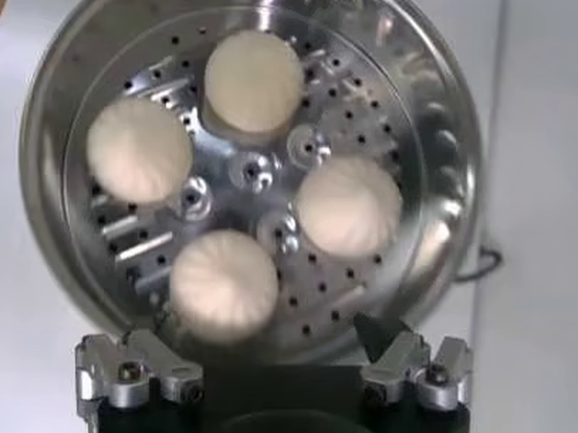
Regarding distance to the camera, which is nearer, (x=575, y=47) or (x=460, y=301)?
(x=460, y=301)

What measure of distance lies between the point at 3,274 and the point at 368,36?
1.336 feet

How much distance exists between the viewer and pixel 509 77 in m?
0.59

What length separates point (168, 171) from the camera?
319 mm

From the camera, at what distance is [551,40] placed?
0.62m

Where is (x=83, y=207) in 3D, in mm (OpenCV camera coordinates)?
(-150, -6, 330)

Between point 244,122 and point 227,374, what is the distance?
22.8 centimetres

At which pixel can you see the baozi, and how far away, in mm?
[253,78], 340 mm

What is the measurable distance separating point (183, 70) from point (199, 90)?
21mm

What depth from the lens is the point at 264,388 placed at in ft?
0.51

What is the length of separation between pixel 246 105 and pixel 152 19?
104 millimetres

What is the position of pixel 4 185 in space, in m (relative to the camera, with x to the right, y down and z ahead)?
(-0.297, -0.033, 0.464)

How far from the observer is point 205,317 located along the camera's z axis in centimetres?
28.8

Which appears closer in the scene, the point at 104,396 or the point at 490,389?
the point at 104,396

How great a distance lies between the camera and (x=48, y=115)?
29.0 centimetres

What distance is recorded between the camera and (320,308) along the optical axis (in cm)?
35.3

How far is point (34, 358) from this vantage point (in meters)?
0.44

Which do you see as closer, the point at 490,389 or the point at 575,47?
the point at 490,389
